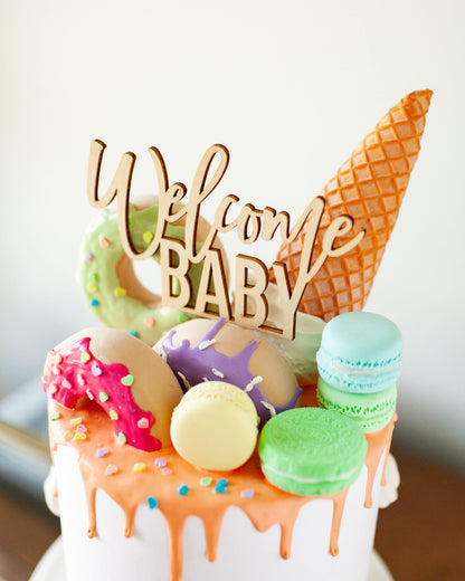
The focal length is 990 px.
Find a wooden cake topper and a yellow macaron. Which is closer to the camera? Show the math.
Wooden cake topper: at (212, 256), depth ≈ 48.4 cm
Yellow macaron: at (215, 426), depth ≈ 43.1 cm
Comparison: 43.1 < 48.4
Closer to the camera: yellow macaron
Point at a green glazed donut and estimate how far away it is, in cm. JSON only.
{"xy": [122, 279], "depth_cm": 53.5}
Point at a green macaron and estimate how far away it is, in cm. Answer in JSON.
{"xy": [312, 451], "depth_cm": 43.0}
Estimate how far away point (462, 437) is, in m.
0.671
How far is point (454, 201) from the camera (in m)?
0.602
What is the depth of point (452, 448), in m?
0.677
